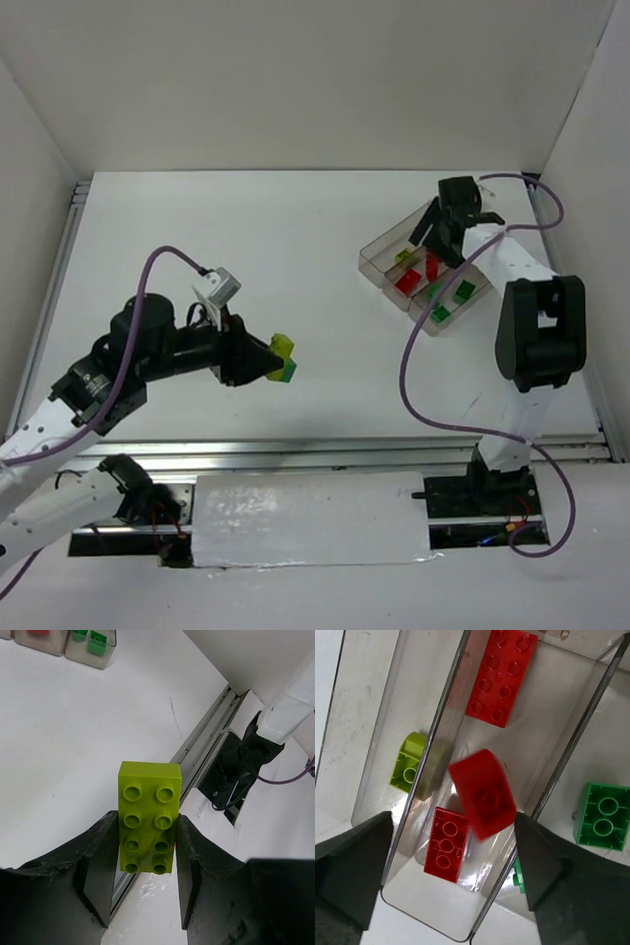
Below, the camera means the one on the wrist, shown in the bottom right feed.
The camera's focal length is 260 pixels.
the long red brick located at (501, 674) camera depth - 18.0 cm
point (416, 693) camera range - 21.9 cm
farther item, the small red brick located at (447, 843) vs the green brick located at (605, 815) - the small red brick
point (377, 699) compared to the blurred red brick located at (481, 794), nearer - the blurred red brick located at (481, 794)
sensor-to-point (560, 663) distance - 19.0 cm
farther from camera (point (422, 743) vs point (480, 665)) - point (422, 743)
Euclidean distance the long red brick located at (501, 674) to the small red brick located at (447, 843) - 13.9 cm
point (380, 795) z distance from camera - 25.0 cm
